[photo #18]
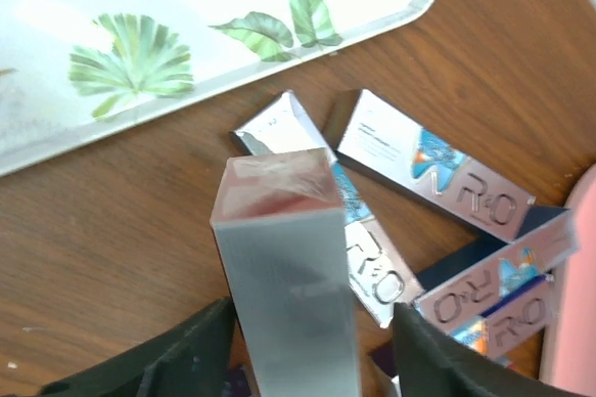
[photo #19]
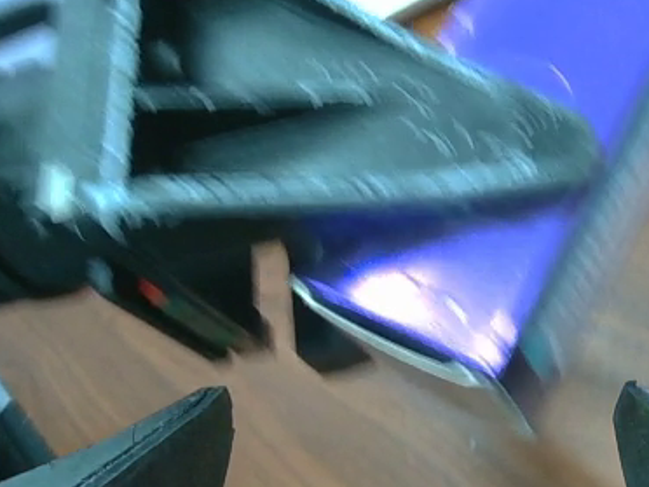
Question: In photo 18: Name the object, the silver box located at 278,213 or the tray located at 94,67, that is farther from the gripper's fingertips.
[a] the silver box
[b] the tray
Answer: b

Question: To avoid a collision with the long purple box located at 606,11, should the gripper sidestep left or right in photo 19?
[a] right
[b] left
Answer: b

